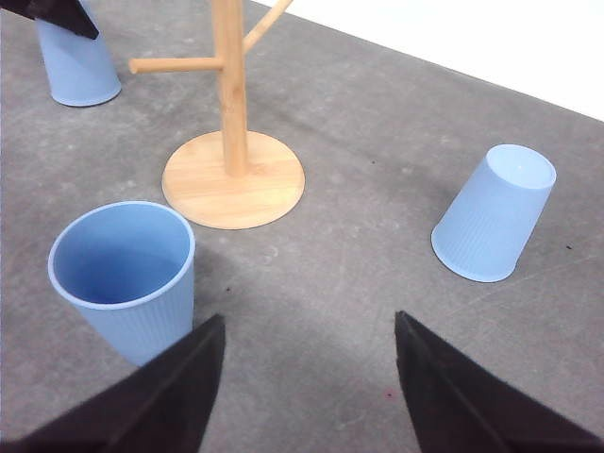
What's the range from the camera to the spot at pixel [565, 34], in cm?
approximately 57.9 cm

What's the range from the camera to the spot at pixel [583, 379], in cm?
approximately 34.5 cm

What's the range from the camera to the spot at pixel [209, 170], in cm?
approximately 45.2 cm

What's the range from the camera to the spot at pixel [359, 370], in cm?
approximately 33.4 cm

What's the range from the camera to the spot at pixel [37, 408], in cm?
approximately 29.6 cm

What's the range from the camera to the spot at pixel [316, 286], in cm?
approximately 38.3 cm

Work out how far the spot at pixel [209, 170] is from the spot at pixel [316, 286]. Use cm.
approximately 17.4 cm

